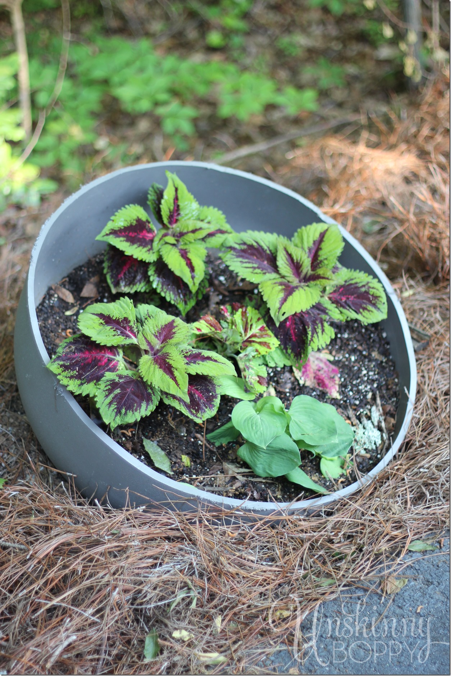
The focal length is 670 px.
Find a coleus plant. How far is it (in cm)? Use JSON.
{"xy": [140, 364], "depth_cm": 71.7}
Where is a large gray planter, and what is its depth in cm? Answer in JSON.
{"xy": [79, 245], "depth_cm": 85.0}
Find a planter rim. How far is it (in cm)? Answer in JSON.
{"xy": [188, 487], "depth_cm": 70.5}
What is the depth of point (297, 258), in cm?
82.0
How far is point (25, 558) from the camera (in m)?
0.696
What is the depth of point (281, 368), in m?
0.840
